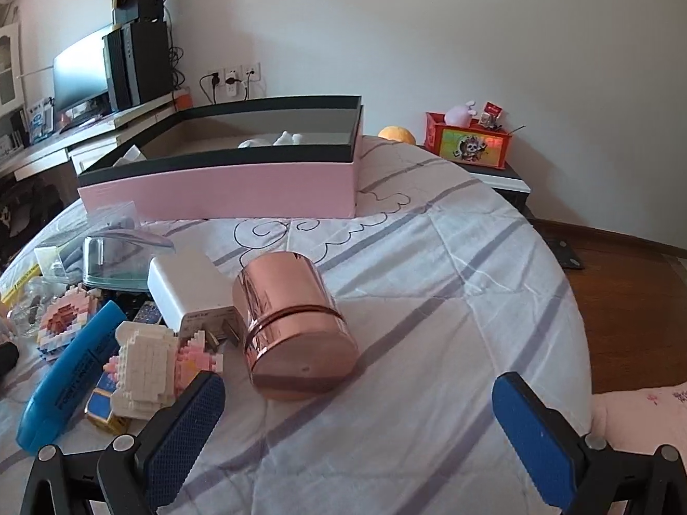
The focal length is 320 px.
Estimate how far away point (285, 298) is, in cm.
12.4
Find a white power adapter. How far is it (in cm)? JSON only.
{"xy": [184, 286], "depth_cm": 14.5}
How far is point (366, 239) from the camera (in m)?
0.220
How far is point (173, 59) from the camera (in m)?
1.029
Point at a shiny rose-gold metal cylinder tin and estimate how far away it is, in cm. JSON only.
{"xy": [293, 329], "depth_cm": 11.3}
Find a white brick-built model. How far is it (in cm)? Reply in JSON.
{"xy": [146, 369], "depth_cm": 10.6}
